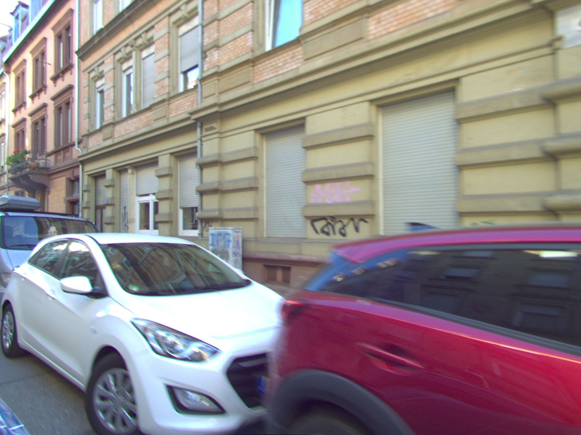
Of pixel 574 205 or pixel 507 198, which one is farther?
pixel 507 198

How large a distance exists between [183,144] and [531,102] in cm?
790

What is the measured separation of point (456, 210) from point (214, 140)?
565cm

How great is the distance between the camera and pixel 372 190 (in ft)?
20.5

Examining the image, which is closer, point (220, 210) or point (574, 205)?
point (574, 205)

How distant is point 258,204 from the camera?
8055 millimetres

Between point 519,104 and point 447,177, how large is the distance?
133cm

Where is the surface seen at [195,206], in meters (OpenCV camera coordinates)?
(-2.68, -0.31, 10.07)

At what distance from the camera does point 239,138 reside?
8350mm

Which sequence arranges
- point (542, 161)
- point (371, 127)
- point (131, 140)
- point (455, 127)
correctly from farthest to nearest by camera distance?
point (131, 140), point (371, 127), point (455, 127), point (542, 161)

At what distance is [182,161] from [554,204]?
28.7ft

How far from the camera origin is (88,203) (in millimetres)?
14093

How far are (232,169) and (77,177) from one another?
9643mm

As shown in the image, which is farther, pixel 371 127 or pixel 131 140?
pixel 131 140

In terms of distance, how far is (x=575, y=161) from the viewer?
4499 mm

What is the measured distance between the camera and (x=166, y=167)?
10.5 meters

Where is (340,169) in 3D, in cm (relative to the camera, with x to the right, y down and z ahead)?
(89, -84, 653)

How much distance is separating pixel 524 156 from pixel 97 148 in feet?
44.5

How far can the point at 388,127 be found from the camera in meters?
6.36

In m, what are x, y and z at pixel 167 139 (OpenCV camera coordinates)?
(-3.60, -2.22, 10.41)

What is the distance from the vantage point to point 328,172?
6700 millimetres

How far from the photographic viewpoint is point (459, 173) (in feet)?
18.6

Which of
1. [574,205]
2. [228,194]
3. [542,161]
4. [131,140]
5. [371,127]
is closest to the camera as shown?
[574,205]
